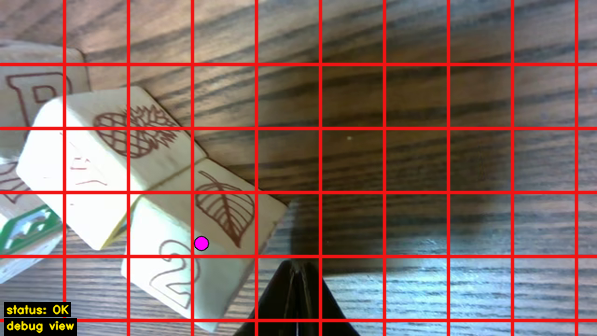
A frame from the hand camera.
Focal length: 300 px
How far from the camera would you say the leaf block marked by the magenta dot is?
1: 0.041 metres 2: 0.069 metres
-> 2
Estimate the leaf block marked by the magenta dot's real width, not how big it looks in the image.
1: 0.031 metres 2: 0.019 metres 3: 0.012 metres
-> 1
